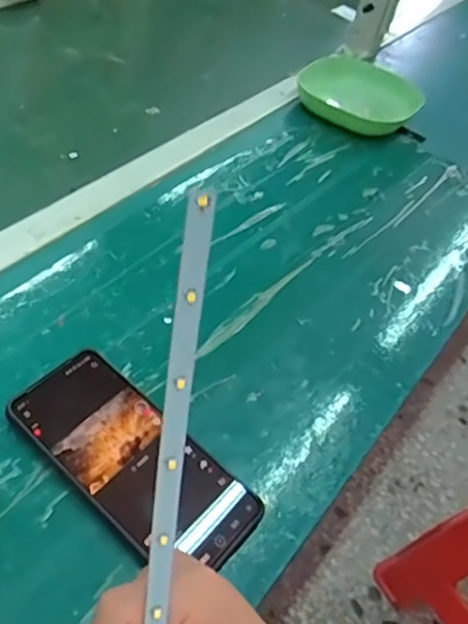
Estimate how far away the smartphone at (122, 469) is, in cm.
36.9
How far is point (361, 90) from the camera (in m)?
0.706
